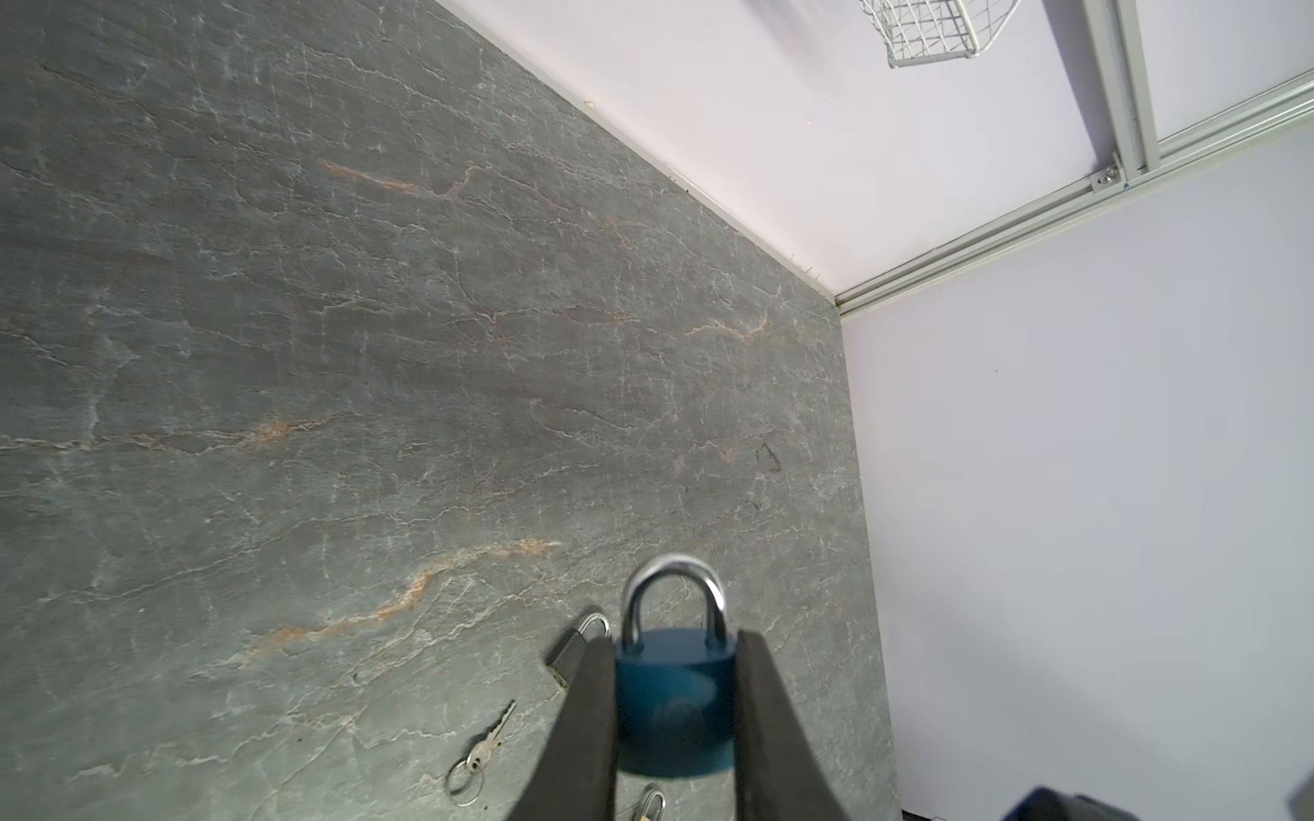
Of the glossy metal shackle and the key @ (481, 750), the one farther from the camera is the key.
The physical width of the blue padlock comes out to 2.1 cm.
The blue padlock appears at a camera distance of 8.1 cm.
